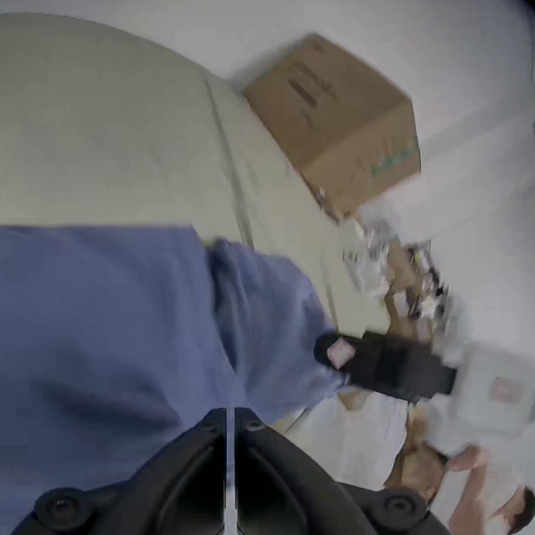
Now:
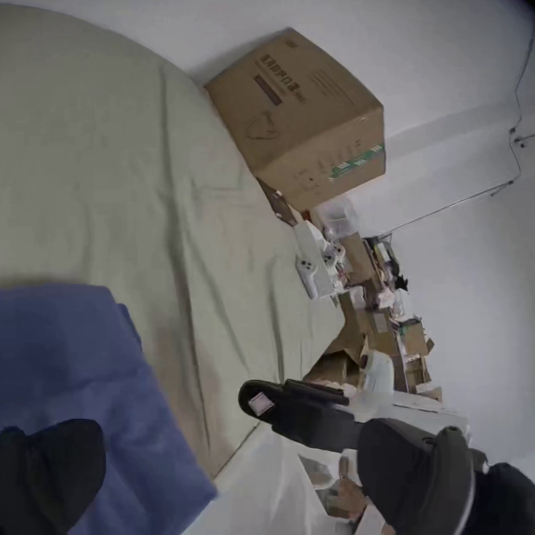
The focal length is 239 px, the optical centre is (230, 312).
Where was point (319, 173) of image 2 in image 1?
[359, 171]
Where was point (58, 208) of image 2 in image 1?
[138, 160]
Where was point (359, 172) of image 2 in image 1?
[397, 170]
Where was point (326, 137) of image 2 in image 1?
[363, 135]
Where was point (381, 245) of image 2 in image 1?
[421, 253]
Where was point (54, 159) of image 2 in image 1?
[130, 126]
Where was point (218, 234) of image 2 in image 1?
[275, 212]
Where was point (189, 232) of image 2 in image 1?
[252, 204]
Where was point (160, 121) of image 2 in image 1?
[213, 116]
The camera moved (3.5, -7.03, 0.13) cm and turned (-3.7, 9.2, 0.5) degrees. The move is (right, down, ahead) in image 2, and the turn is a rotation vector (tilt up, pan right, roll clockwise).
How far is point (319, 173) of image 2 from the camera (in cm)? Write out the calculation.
Match in image 1: (359, 171)
Lens distortion: too large to triangulate
Depth ≈ 77.4 cm
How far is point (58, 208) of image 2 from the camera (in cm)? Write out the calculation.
Match in image 1: (138, 160)
Lens distortion: too large to triangulate
Depth ≈ 17.4 cm
